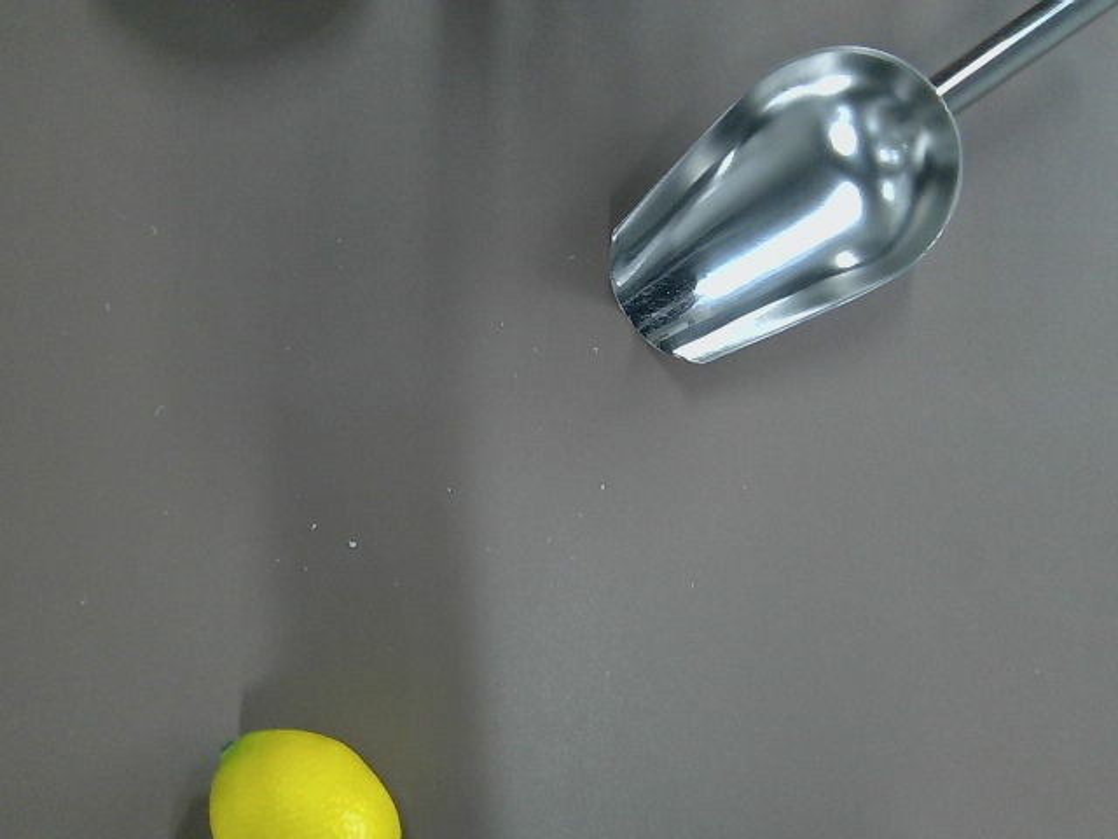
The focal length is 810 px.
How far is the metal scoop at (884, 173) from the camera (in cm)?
33.0
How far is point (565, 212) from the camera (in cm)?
36.6
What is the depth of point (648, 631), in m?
0.38
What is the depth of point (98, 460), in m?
0.37
